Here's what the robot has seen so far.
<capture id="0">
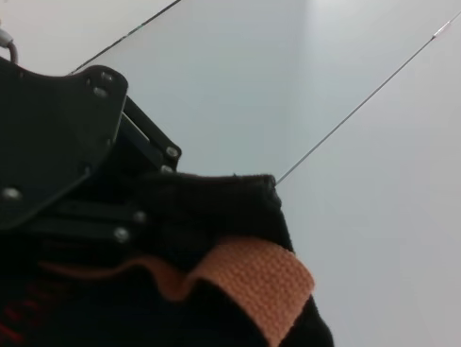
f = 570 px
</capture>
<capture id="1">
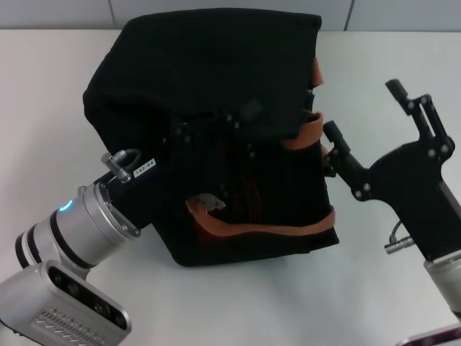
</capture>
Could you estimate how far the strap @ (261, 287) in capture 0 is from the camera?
Roughly 0.151 m from the viewpoint.
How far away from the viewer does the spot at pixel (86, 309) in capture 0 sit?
Somewhere near 0.159 m.
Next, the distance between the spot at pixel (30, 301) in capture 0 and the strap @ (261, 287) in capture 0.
About 0.063 m.
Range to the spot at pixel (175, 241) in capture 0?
It's roughly 0.167 m from the lens.
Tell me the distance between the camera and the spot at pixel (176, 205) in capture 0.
Maybe 0.167 m.
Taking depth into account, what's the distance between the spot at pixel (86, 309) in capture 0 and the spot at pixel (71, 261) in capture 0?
Roughly 0.014 m in a straight line.
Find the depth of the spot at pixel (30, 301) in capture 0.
Somewhere near 0.157 m.
